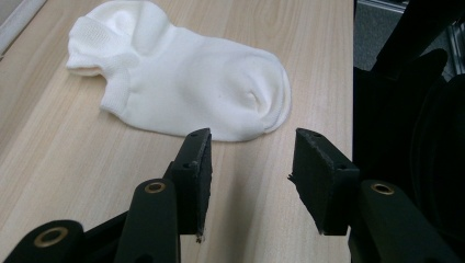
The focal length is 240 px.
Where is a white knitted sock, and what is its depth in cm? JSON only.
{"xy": [191, 81], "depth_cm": 16.7}
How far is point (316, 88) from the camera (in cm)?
17.7
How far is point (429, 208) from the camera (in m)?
0.210
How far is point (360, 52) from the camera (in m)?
1.035
